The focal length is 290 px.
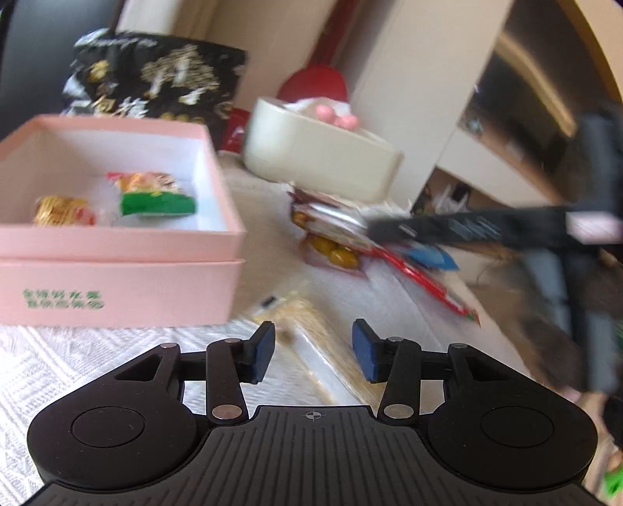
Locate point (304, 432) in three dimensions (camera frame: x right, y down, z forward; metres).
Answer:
(-0.002, 0.038, 0.055)

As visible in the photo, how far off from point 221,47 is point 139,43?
0.341 ft

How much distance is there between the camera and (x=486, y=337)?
10.66 inches

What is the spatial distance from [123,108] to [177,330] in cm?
28.9

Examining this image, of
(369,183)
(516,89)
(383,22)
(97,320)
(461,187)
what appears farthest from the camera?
(461,187)

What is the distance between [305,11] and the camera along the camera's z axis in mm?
566

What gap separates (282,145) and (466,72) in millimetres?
960

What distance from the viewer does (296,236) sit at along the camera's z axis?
0.949 ft

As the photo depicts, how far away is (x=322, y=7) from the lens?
1.883 ft

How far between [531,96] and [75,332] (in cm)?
189.2

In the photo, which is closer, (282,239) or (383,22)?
(282,239)

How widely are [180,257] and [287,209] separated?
0.682 ft

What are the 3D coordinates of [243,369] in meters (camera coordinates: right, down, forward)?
(-0.023, 0.039, 0.093)

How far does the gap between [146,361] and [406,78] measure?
1.06 m

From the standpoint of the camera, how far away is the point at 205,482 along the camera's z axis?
0.127ft

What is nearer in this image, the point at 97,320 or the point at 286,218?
the point at 97,320

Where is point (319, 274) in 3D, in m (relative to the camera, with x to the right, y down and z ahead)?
(0.007, 0.015, 0.253)

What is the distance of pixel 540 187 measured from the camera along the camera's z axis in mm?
1372

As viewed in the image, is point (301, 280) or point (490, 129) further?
point (490, 129)

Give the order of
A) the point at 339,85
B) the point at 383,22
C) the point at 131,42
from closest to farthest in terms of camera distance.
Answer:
1. the point at 131,42
2. the point at 339,85
3. the point at 383,22

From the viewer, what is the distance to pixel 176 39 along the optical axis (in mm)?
241

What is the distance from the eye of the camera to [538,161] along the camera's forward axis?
4.358ft

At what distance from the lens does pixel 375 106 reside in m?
0.89
